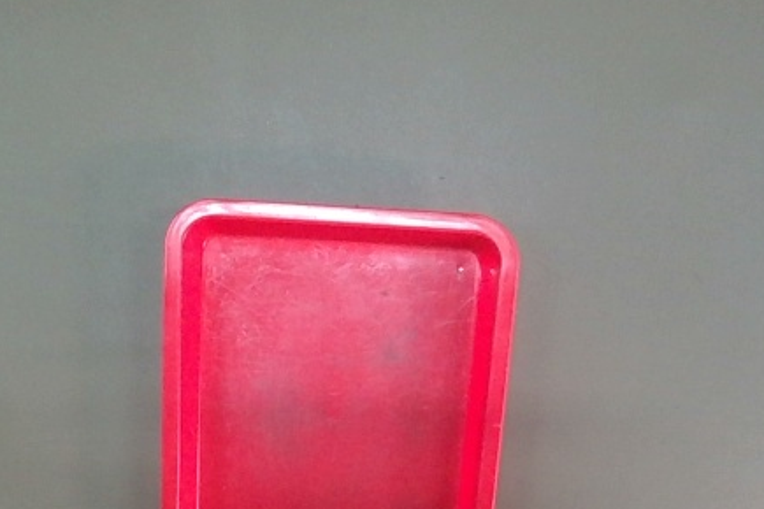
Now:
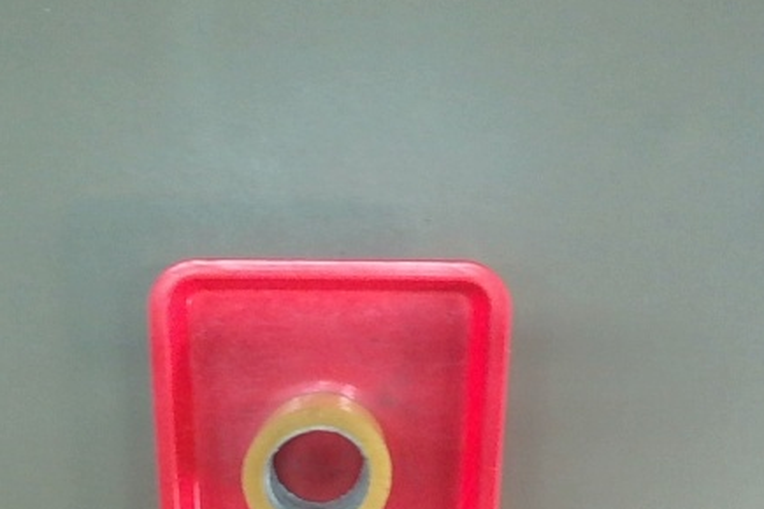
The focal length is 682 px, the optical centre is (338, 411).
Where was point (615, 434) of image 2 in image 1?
[618, 400]
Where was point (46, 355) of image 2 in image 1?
[59, 292]
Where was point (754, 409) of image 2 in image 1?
[757, 382]
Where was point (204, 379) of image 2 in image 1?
[213, 324]
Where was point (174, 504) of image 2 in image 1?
[176, 446]
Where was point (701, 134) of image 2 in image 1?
[711, 105]
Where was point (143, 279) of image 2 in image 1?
[159, 221]
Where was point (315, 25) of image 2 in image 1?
out of view
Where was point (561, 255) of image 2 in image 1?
[570, 218]
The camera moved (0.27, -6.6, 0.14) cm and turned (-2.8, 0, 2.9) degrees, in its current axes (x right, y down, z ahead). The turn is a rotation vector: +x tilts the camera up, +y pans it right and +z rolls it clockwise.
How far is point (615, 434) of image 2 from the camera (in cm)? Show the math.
In image 1: (618, 400)
Lens distortion: small
Corrected for the turn = (618, 400) rotated by (2.8, 0, -2.9) degrees = (617, 352)
Parallax in y = 352 - 434 = -82 px
Pixels from centre = 352 - 411 = -59 px
Depth = (focal length * move down - pixels from centre * move ahead) / parallax = (682 * (-6.6) - (-59) * 0.14) / (-82) = (-4501.2 - (-8.26)) / (-82) = -4492.94 / (-82) = 54.8 cm
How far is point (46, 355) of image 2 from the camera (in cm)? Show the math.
In image 1: (59, 292)
Lens distortion: small
Corrected for the turn = (59, 292) rotated by (2.8, 0, -2.9) degrees = (50, 272)
Parallax in y = 272 - 355 = -83 px
Pixels from centre = 272 - 411 = -139 px
Depth = (focal length * move down - pixels from centre * move ahead) / parallax = (682 * (-6.6) - (-139) * 0.14) / (-83) = (-4501.2 - (-19.46)) / (-83) = -4481.74 / (-83) = 54.0 cm
